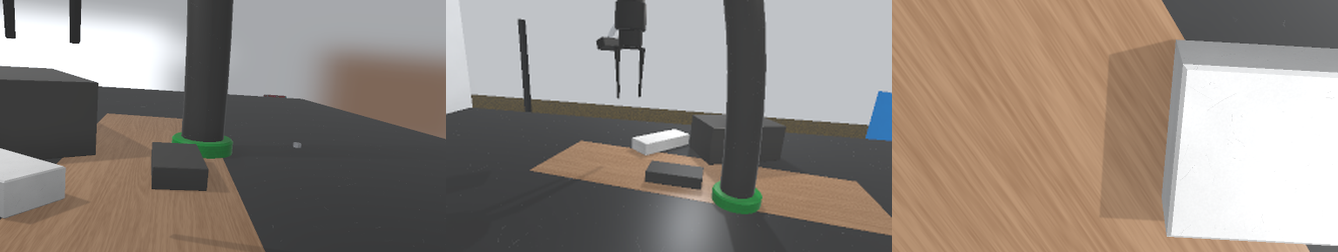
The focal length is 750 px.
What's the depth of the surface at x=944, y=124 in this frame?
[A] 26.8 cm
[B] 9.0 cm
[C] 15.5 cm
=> [A]
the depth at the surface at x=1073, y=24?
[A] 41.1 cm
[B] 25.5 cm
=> [B]
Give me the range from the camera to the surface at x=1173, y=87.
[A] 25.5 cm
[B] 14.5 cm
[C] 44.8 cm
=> [A]
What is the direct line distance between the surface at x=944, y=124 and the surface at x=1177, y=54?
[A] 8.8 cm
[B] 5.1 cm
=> [A]
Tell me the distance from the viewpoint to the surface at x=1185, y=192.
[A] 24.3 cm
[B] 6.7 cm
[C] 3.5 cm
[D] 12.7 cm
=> [A]
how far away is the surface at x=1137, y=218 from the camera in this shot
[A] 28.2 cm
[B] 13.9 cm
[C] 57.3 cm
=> [A]
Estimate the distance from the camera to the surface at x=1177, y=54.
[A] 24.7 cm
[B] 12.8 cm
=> [A]
